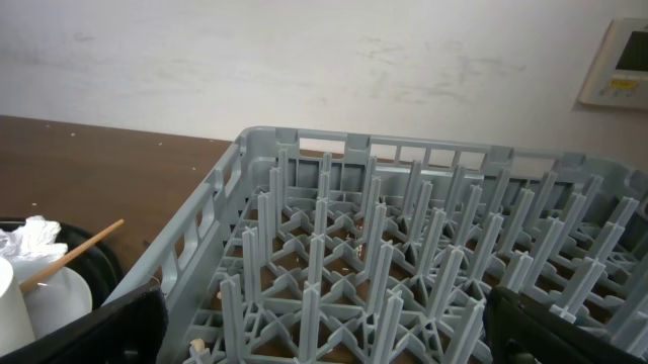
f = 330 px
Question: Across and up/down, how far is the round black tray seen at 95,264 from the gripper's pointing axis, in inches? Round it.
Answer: The gripper should go 9 in to the left and 5 in down.

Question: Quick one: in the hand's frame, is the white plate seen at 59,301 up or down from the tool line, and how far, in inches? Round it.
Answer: In gripper coordinates, the vertical correction needed to align with the white plate seen at 59,301 is 6 in down.

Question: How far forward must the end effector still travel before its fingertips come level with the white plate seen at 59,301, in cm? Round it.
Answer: 14 cm ahead.

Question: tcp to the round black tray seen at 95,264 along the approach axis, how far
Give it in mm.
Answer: 185 mm.

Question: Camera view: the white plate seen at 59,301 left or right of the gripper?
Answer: That's left.

